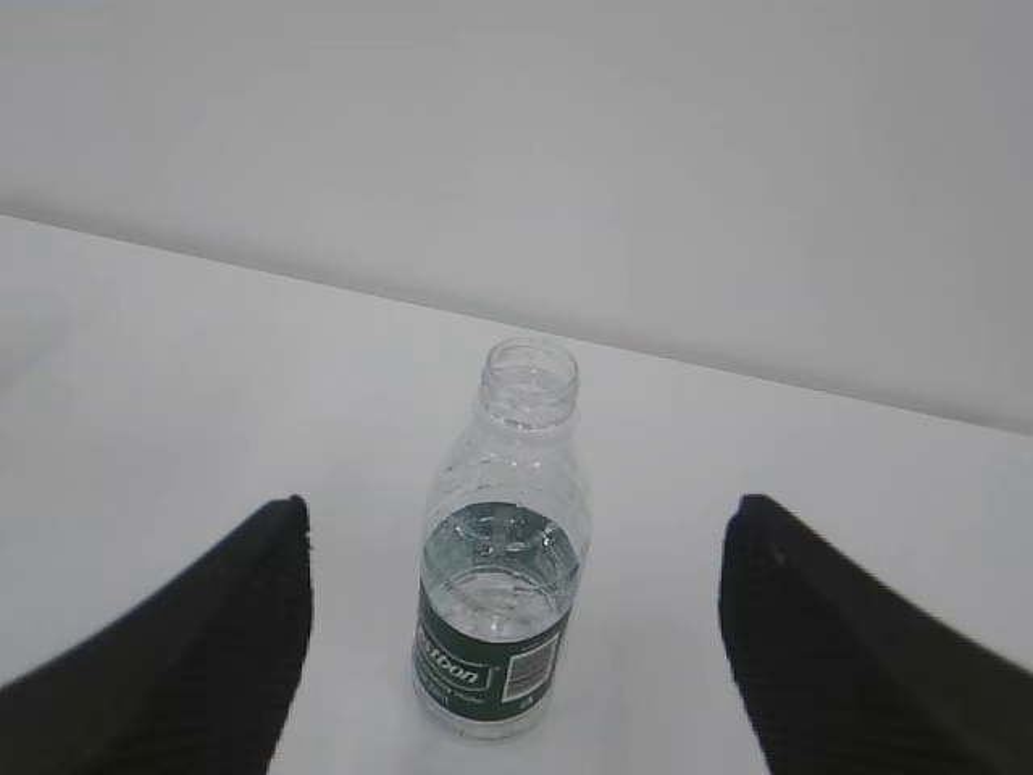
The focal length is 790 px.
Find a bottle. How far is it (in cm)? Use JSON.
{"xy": [504, 565], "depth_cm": 26.0}
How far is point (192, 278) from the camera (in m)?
0.572
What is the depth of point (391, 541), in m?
0.403
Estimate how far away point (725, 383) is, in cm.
54.6
